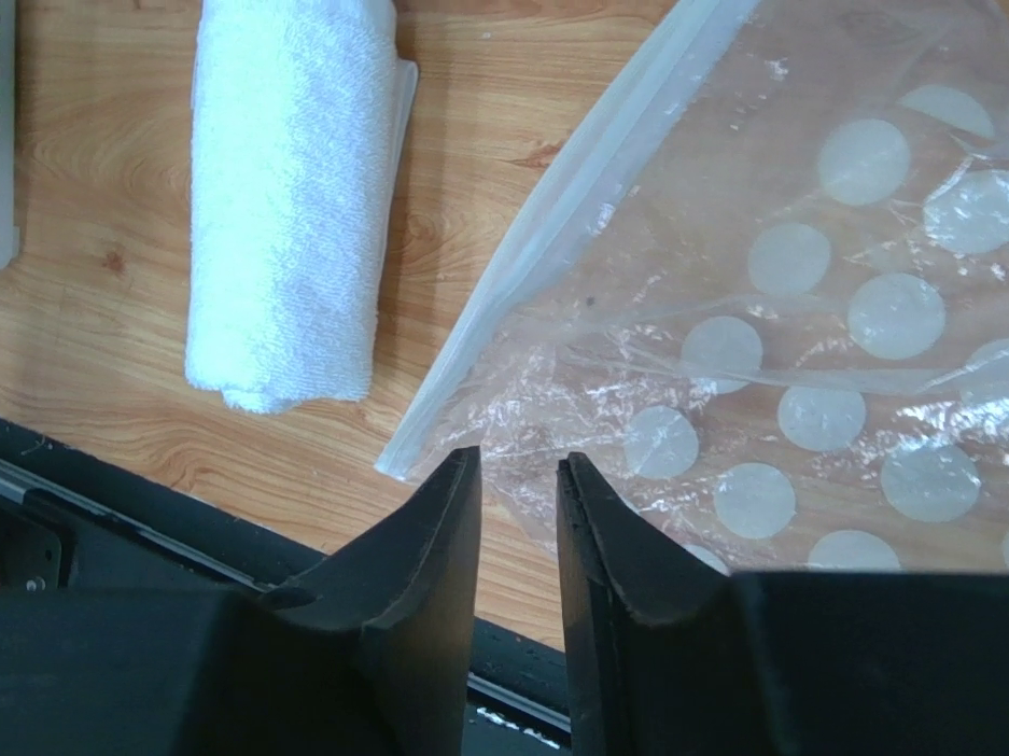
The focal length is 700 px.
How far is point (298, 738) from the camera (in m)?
0.05
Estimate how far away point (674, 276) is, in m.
0.27
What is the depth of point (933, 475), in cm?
24.0
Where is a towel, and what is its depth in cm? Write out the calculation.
Pixel: (304, 84)
Edge pixels: (192, 203), (389, 207)
Size in the image = √((389 − 192)² + (207 − 203)²) = 197 px
Physical size ≈ 7.9 cm
Distance = focal length × physical size / size in the image = 700 × 7.9 / 197 = 28.1 cm
